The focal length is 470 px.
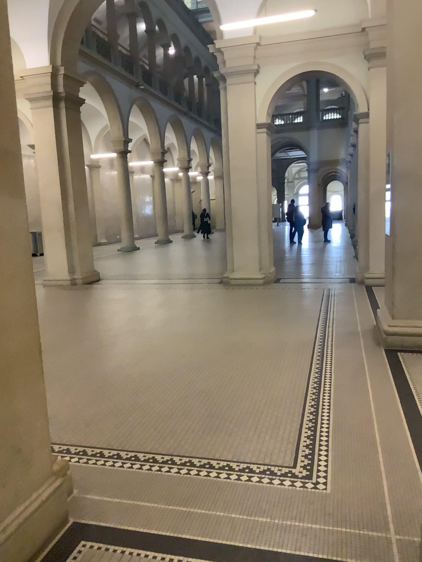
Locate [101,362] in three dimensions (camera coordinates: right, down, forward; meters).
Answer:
(-1.13, 0.90, 4.81)

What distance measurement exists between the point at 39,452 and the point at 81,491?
21.6 inches

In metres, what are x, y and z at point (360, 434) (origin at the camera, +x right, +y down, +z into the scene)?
(1.01, 1.07, 3.12)

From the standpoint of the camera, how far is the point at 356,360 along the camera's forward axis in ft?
14.9

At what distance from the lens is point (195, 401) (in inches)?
149

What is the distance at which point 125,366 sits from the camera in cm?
466

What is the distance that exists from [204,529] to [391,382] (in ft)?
7.63

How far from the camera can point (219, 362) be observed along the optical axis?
4688 millimetres

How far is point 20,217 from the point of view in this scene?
2.10 metres

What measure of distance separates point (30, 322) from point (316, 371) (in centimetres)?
291

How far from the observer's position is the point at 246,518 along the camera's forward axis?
2.34 m

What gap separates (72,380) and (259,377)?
5.73 ft

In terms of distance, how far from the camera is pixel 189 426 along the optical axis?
338cm

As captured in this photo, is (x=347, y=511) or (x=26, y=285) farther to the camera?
(x=347, y=511)

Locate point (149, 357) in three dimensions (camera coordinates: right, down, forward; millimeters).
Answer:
(-636, 872, 4887)

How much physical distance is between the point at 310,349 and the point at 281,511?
2.69 metres

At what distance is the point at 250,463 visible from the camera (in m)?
2.85

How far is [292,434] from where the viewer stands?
3.17 m

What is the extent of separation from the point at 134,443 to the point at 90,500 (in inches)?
25.7
